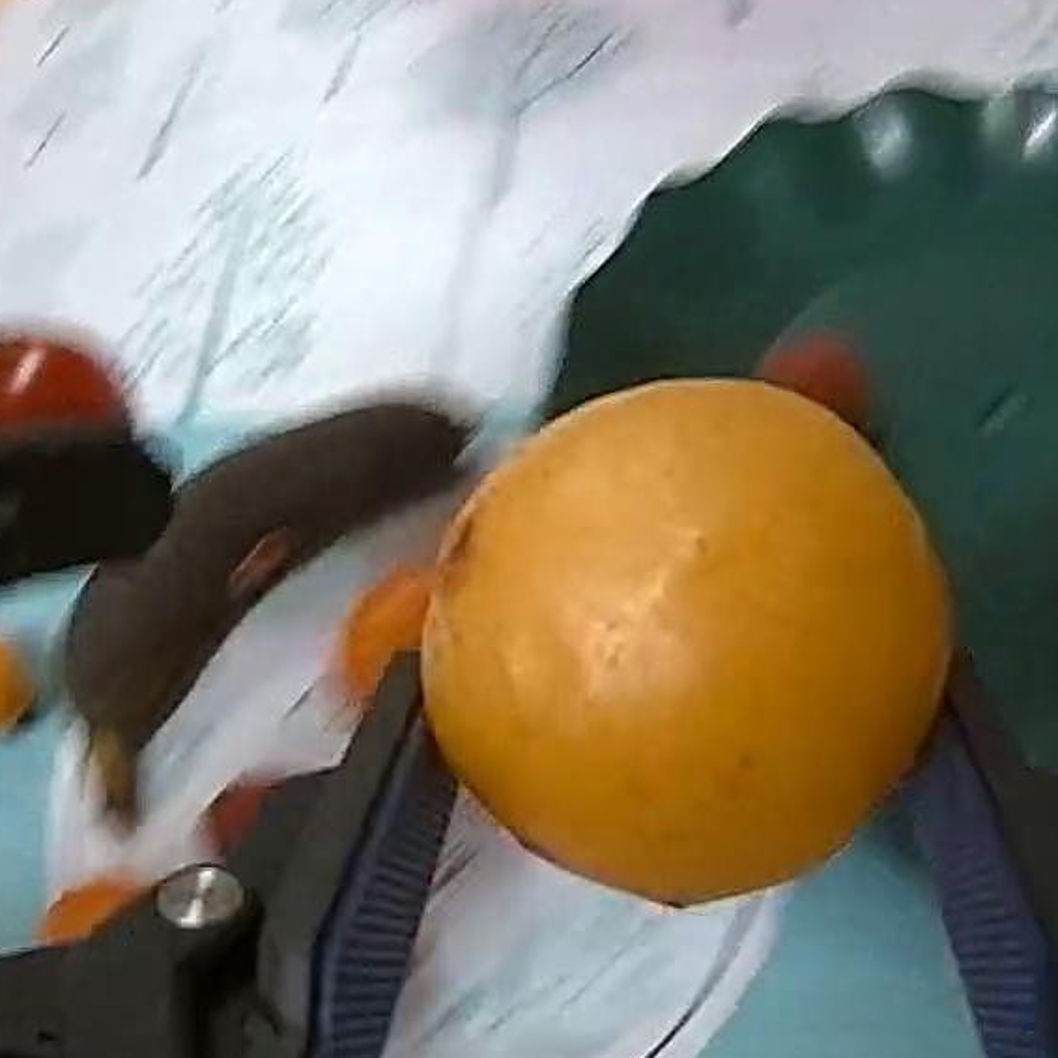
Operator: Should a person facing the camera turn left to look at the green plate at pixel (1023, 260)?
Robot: Yes
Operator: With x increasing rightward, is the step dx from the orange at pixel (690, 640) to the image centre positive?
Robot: No
